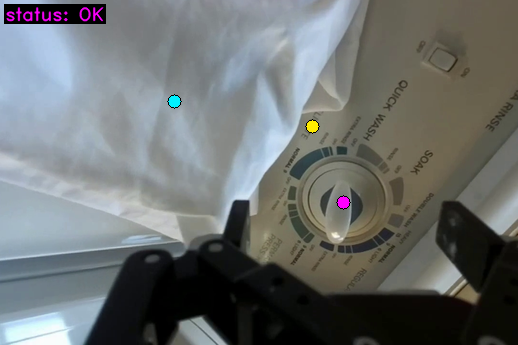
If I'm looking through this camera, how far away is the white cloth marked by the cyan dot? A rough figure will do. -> Around 156 millimetres.
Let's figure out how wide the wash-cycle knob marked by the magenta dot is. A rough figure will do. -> Around 64 millimetres.
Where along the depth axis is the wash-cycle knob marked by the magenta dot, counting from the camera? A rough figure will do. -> Around 249 millimetres.
